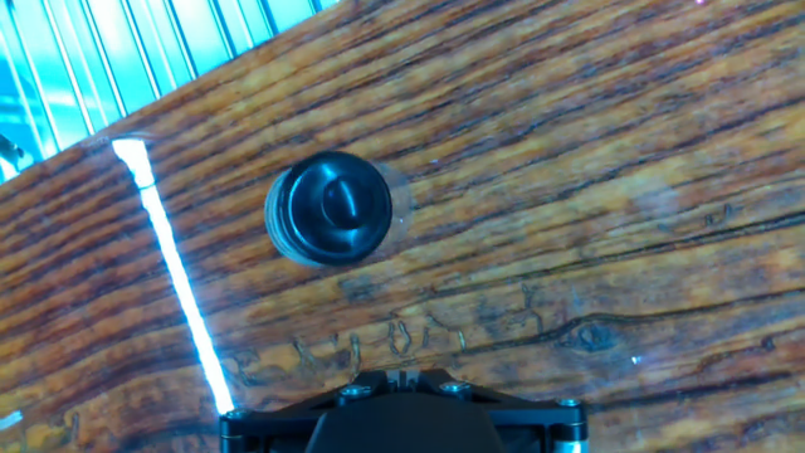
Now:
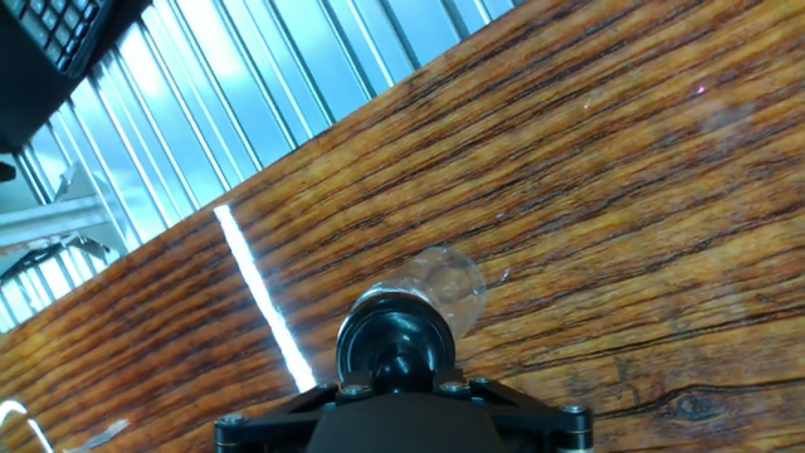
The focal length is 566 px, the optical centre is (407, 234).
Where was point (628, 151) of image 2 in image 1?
[552, 79]
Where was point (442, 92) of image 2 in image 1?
[386, 10]
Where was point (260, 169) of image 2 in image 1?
[195, 77]
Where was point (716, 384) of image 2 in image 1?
[616, 313]
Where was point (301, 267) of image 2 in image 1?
[223, 182]
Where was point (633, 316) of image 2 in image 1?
[542, 243]
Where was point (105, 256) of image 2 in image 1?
[17, 161]
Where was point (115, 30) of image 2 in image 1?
out of view
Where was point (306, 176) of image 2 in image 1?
[241, 87]
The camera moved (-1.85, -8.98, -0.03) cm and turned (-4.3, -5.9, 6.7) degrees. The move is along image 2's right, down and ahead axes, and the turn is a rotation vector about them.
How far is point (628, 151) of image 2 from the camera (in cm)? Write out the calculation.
Same point in image 1: (552, 79)
Lens distortion: small
Corrected for the turn = (552, 79) rotated by (4.3, 5.9, -6.7) degrees = (597, 6)
Disparity in y = 6 - 151 = -145 px
Pixels from centre = 6 - 234 = -228 px
Depth = (focal length × move down - pixels from centre × move ahead) / disparity = (566 × (-8.98) - (-228) × (-0.03)) / (-145) = (-5082.68 - 6.84) / (-145) = -5089.52 / (-145) = 35.1 cm
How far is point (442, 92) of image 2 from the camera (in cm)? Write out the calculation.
Same point in image 1: (386, 10)
Lens distortion: small
Corrected for the turn = (386, 10) rotated by (4.3, 5.9, -6.7) degrees = (415, -40)
Disparity in y = -40 - 92 = -132 px
Pixels from centre = -40 - 234 = -274 px
Depth = (focal length × move down - pixels from centre × move ahead) / disparity = (566 × (-8.98) - (-274) × (-0.03)) / (-132) = (-5082.68 - 8.22) / (-132) = -5090.9 / (-132) = 38.6 cm
